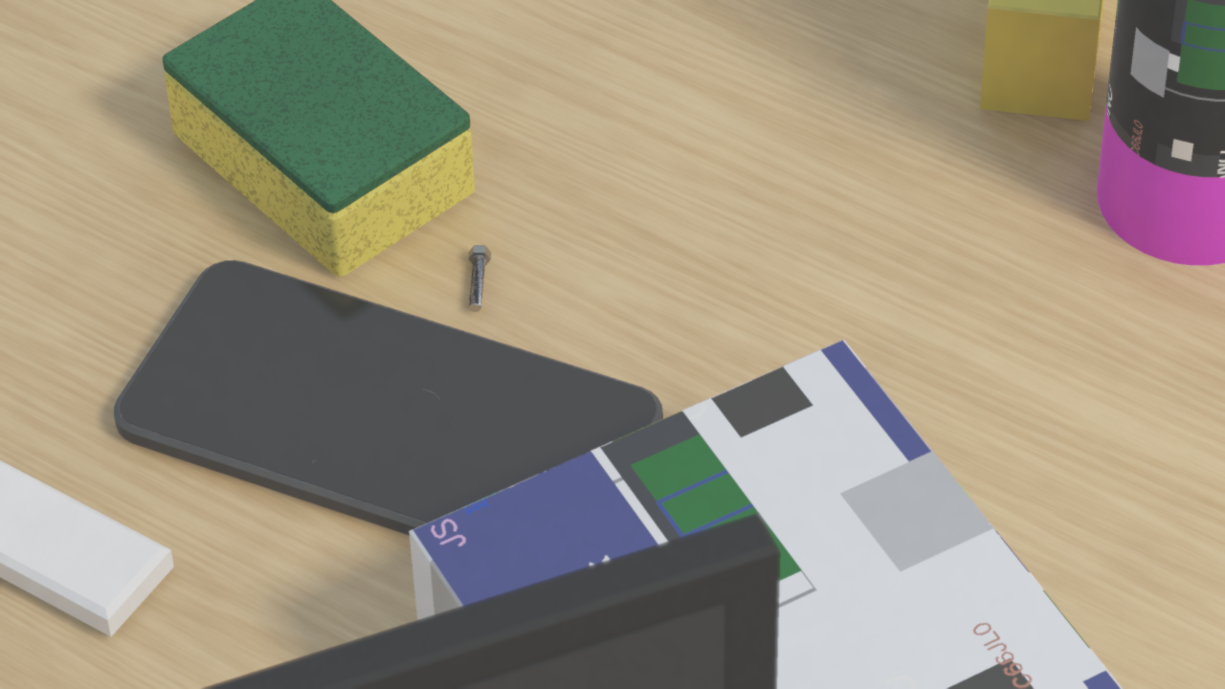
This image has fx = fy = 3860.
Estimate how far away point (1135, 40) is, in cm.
114.9
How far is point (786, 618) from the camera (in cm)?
103.9
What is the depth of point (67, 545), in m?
1.122
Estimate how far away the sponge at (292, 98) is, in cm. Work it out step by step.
Actual size ≈ 9.4 cm
Endpoints: (211, 27), (430, 219)
Apparent size = sqrt((430 - 211)^2 + (219 - 27)^2) = 291 px
Depth = focal length * actual size / apparent size = 3860 * 9.4 / 291 = 124.7 cm
